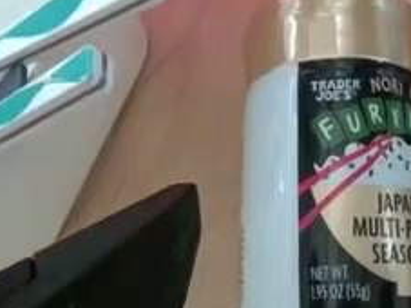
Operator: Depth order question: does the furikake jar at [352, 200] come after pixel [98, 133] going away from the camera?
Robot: No
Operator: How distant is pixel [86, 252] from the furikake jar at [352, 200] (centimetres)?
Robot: 7.7 centimetres
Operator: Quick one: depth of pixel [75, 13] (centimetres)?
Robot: 16.4 centimetres
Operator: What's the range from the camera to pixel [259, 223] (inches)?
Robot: 6.1 inches
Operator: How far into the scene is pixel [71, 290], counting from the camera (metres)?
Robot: 0.075 metres
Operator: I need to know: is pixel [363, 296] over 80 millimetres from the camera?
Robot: Yes
